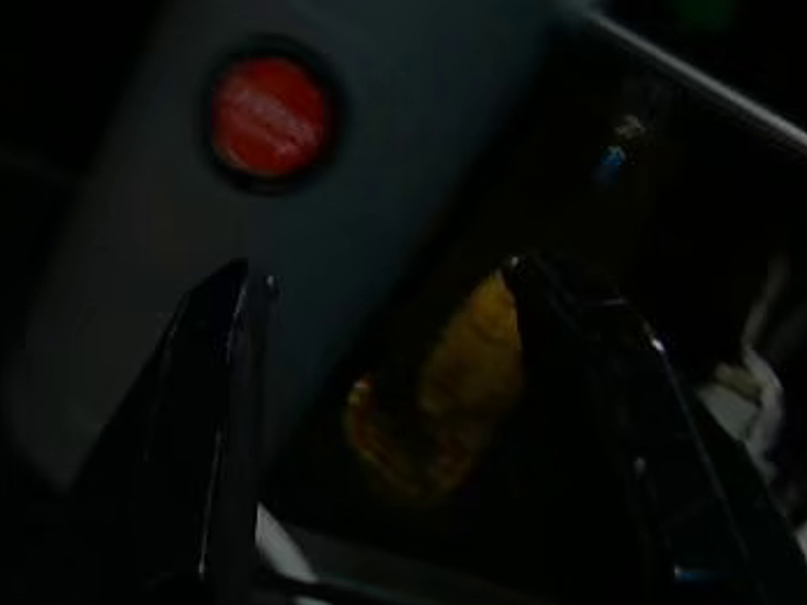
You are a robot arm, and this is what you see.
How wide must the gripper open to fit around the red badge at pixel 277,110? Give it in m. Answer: 0.034 metres
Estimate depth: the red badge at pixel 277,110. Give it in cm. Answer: 25.7 centimetres
